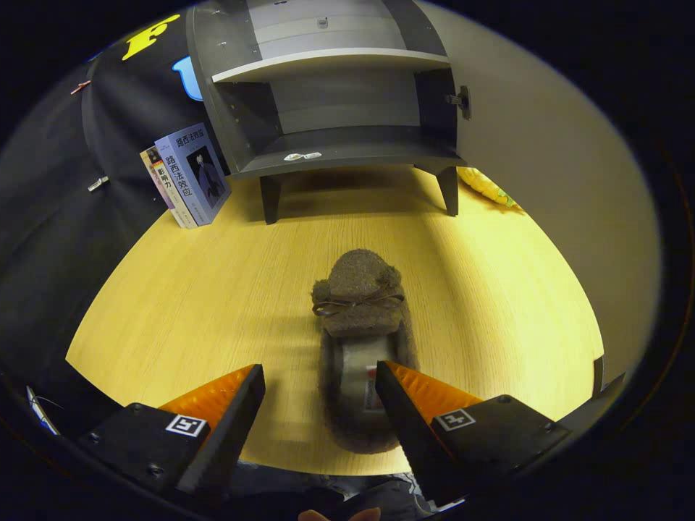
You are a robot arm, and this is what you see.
[INFO] the slipper at (360, 318) compared to the wooden table at (198, 304), nearer: The slipper
[INFO] camera range to the open shoe cabinet at (328, 101): 451 mm
[INFO] estimated depth of the spot at (378, 138): 382 mm
[INFO] line length the open shoe cabinet at (328, 101) to the wooden table at (198, 304): 571 mm
[INFO] distance camera to the spot at (329, 428): 159 mm
